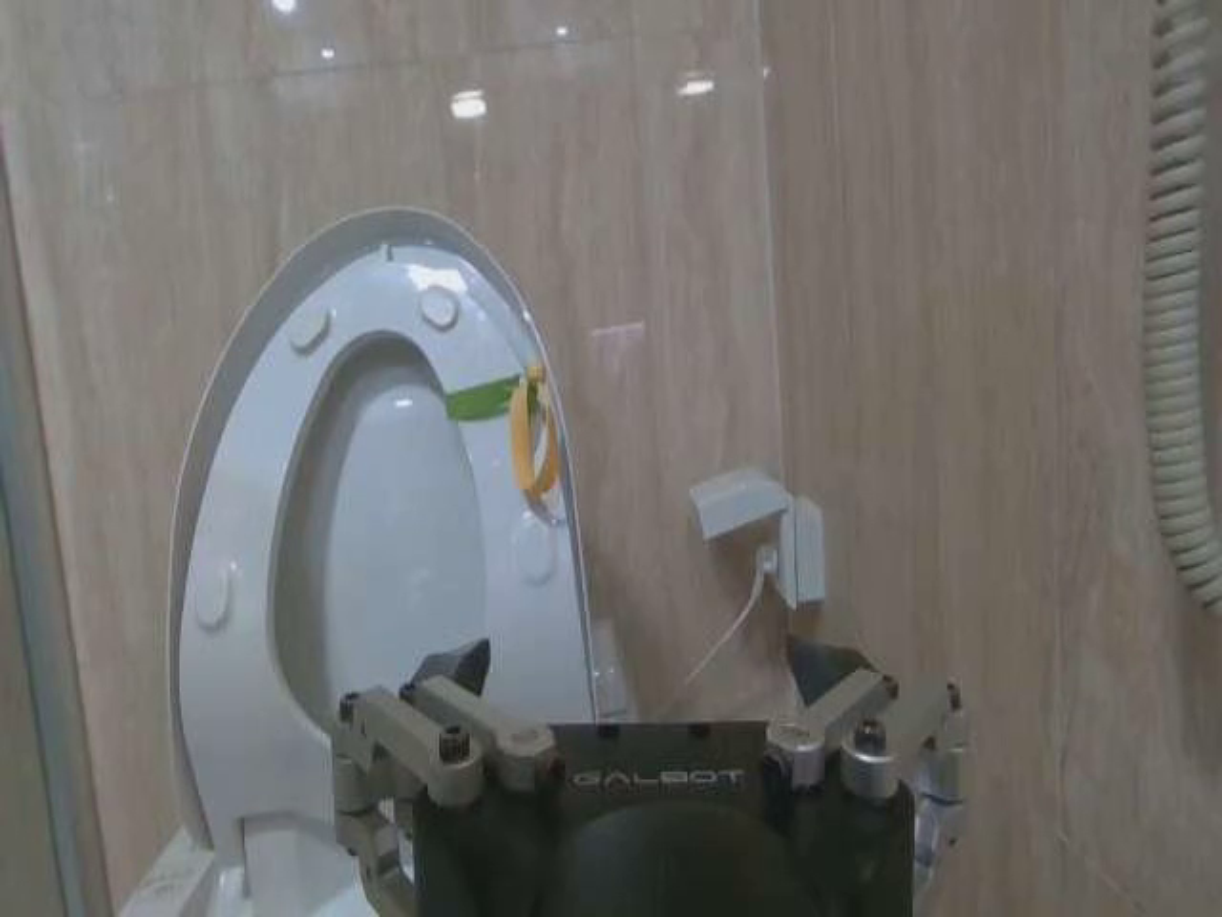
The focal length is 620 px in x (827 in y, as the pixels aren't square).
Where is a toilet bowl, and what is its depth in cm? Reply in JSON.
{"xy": [358, 530], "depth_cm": 63.5}
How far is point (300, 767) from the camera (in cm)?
56.1
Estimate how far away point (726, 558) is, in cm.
93.8
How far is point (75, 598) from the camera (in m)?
0.903
